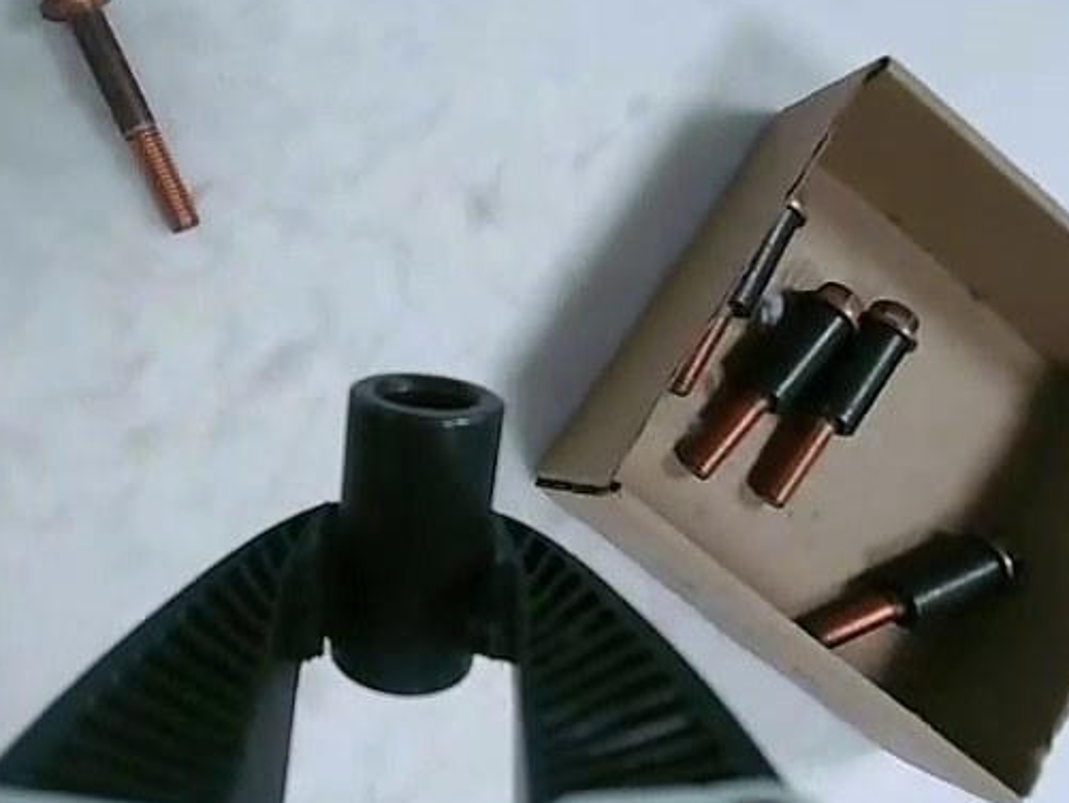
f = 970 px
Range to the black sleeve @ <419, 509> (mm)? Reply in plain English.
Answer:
Looking through the camera, the black sleeve @ <419, 509> is about 115 mm away.
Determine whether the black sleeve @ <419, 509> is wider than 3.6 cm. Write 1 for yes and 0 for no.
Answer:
0
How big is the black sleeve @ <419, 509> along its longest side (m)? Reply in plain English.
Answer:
At full length, the black sleeve @ <419, 509> measures close to 0.040 m.
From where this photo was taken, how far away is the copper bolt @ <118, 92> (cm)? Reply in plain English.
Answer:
Along the camera's viewing axis, the copper bolt @ <118, 92> is 25.1 cm out.
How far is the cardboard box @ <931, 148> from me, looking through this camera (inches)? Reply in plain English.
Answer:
From the lens, the cardboard box @ <931, 148> is about 11.1 in away.
